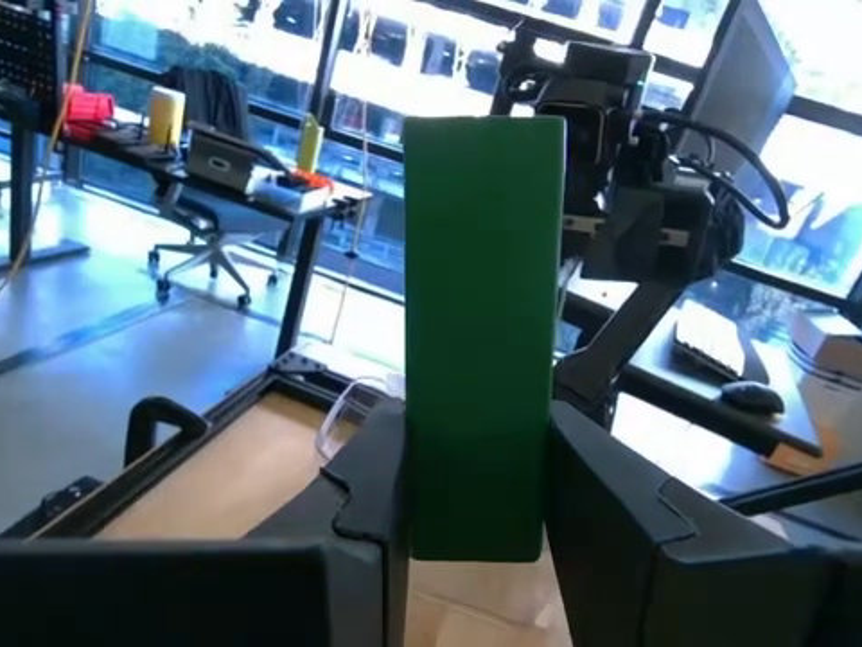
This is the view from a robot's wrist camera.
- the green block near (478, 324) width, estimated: 2cm
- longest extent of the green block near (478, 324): 7cm
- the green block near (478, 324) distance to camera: 9cm
